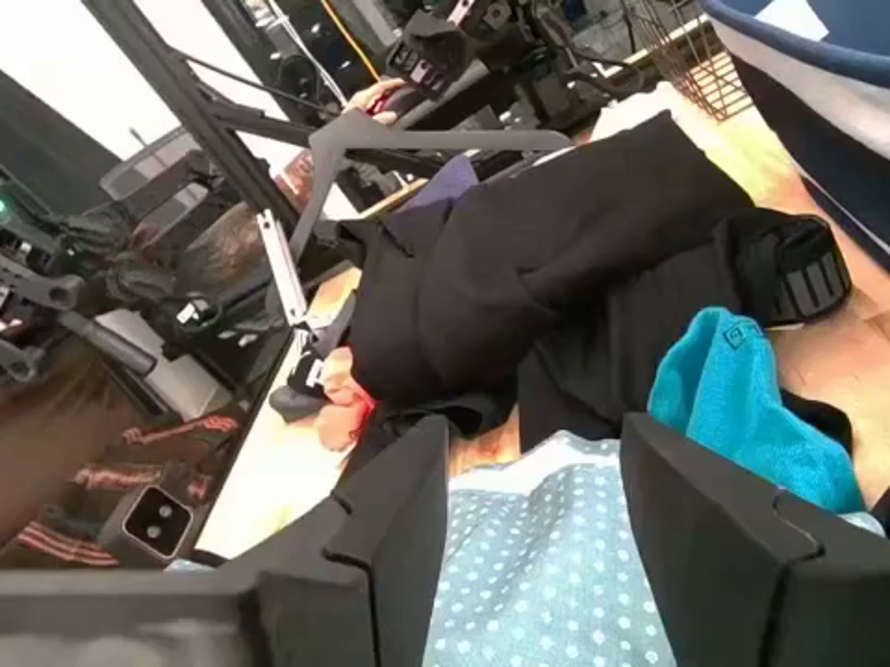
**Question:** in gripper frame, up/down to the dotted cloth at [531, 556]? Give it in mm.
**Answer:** Go 82 mm down.

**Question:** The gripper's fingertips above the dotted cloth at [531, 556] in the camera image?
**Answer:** Yes.

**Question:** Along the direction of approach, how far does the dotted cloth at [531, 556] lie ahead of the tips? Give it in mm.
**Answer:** 63 mm.

